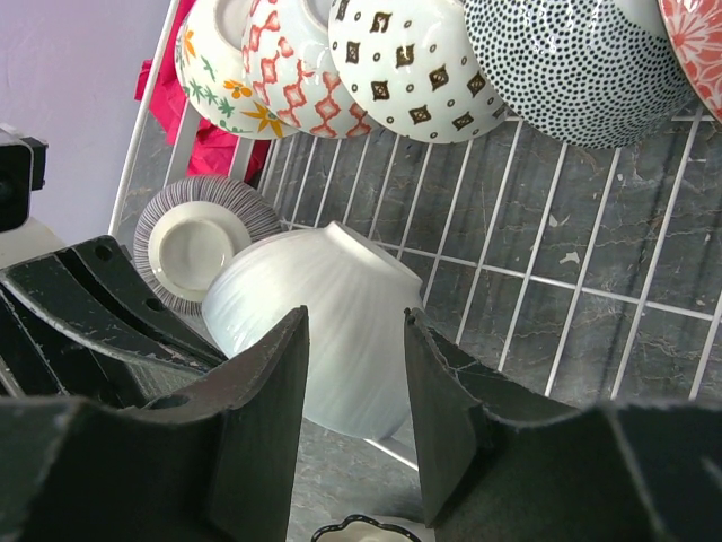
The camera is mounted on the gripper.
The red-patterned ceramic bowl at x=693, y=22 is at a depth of 4.9 inches.
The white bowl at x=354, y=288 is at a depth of 7.2 inches.
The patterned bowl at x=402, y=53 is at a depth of 7.8 inches.
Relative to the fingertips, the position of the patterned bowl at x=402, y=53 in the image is higher.
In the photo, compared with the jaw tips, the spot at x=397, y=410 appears lower.
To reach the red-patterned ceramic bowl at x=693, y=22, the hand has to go right.
